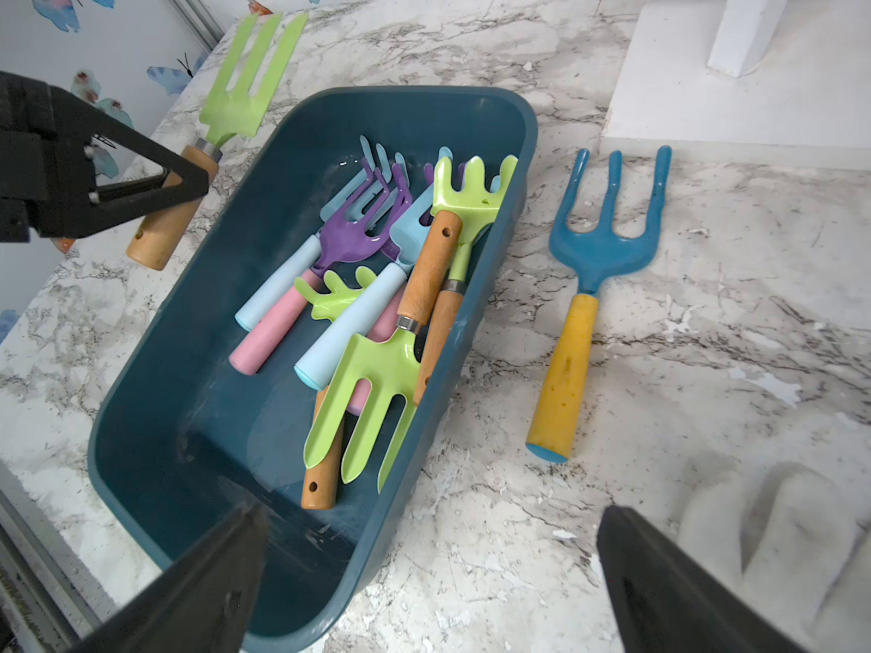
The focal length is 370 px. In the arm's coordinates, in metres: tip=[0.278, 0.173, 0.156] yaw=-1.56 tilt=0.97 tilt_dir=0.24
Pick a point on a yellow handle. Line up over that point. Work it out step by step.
Yellow handle: pixel (564, 381)
Going straight down, the gripper lands at: (500, 528)
Gap right in the picture ≈ 0.048 m
Gap up in the picture ≈ 0.073 m
Picture right, in the arm's axes = (cos(yaw), sin(yaw)) = (cos(-1.56), sin(-1.56)) = (0.011, -1.000)
Picture up, in the arm's axes = (-sin(yaw), cos(yaw)) = (1.000, 0.011)
Move = gap right × picture right + gap up × picture up = 0.048 × (0.011, -1.000) + 0.073 × (1.000, 0.011) = (0.074, -0.047) m
Goal = tip + move = (0.278, 0.173) + (0.074, -0.047) = (0.352, 0.126) m
Length of the move = √(0.074² + (-0.047)²) = 0.088 m
Lined up before moving (within 0.02 m)? 0.088 ≥ 0.02, so no
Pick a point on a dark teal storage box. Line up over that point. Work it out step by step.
Dark teal storage box: pixel (190, 396)
Going straight down, the gripper lands at: (500, 528)
Gap right in the picture ≈ -0.259 m
Gap up in the picture ≈ 0.091 m
Picture right, in the arm's axes = (cos(yaw), sin(yaw)) = (cos(-1.56), sin(-1.56)) = (0.011, -1.000)
Picture up, in the arm's axes = (-sin(yaw), cos(yaw)) = (1.000, 0.011)
Move = gap right × picture right + gap up × picture up = -0.259 × (0.011, -1.000) + 0.091 × (1.000, 0.011) = (0.088, 0.260) m
Goal = tip + move = (0.278, 0.173) + (0.088, 0.260) = (0.366, 0.433) m
Length of the move = √(0.088² + 0.260²) = 0.274 m
Lined up before moving (within 0.02 m)? 0.274 ≥ 0.02, so no
